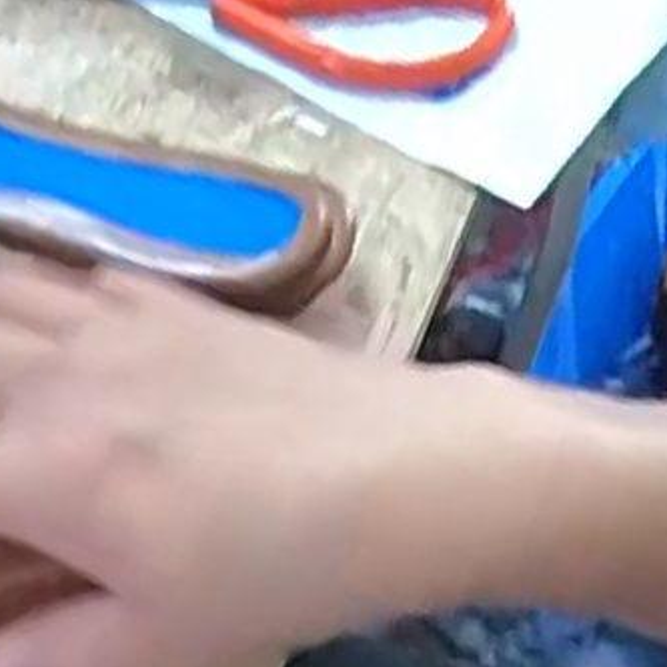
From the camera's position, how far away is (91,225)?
0.426 m

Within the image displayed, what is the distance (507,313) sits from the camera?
4.273ft

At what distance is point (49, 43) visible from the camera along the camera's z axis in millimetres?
502

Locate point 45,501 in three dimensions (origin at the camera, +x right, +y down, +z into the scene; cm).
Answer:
(-6.1, 3.6, 30.6)

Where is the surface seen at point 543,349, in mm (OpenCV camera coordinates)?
(183, 14, 1267)

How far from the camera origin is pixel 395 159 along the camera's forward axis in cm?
47.6

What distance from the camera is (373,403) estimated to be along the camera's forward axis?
32.0 centimetres

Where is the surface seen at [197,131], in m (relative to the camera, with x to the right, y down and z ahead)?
(-0.045, -0.067, 0.483)

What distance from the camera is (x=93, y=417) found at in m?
0.309

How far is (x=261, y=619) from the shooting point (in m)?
0.310

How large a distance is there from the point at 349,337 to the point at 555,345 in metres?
0.841

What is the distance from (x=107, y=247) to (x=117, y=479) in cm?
13.3

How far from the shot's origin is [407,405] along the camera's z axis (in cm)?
32.0

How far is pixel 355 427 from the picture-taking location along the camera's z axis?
0.315 metres

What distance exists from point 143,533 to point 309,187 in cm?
16.0
